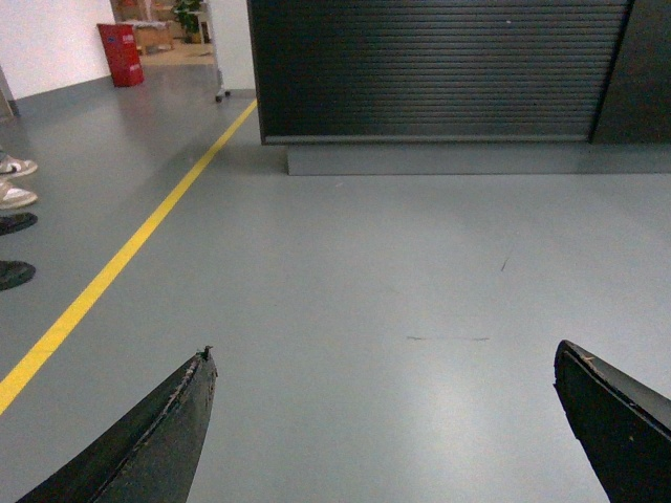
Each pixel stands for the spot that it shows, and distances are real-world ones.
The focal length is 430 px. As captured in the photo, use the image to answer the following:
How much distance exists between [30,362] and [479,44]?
1.671 meters

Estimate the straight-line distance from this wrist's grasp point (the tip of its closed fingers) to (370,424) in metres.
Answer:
0.715

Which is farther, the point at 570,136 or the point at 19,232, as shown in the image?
the point at 570,136

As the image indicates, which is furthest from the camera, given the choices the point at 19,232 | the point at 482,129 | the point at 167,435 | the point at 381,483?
the point at 482,129

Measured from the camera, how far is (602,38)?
1530 millimetres

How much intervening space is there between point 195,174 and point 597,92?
1.680 metres

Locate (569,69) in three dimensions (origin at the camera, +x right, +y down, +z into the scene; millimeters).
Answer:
(847, -718, 1579)

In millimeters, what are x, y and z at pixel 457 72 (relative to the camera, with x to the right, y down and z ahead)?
(421, -703, 1578)

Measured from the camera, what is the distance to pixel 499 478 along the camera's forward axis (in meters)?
0.671

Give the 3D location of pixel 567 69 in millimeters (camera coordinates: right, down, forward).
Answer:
(839, -718, 1579)

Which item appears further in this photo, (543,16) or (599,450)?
(543,16)

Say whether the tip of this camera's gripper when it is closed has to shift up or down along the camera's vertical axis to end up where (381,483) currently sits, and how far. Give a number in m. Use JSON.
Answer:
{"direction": "down", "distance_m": 0.339}

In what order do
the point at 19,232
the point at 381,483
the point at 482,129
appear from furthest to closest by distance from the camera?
the point at 482,129 > the point at 19,232 > the point at 381,483

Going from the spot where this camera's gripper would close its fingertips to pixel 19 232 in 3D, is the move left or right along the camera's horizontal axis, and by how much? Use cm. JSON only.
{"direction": "left", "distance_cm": 108.7}

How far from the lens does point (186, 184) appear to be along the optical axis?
1738mm

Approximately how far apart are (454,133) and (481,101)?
155mm

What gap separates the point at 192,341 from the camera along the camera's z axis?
3.068ft

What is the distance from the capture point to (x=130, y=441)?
7.1cm

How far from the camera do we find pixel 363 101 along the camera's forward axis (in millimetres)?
1620

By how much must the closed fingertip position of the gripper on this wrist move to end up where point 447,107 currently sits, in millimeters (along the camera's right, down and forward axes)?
(386, -615, 1536)

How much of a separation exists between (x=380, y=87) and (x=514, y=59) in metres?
0.508

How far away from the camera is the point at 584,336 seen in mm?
933

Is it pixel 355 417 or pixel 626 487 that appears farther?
pixel 355 417

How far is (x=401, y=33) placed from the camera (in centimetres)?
150.9

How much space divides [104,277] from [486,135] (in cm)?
145.8

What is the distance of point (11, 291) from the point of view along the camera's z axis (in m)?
1.088
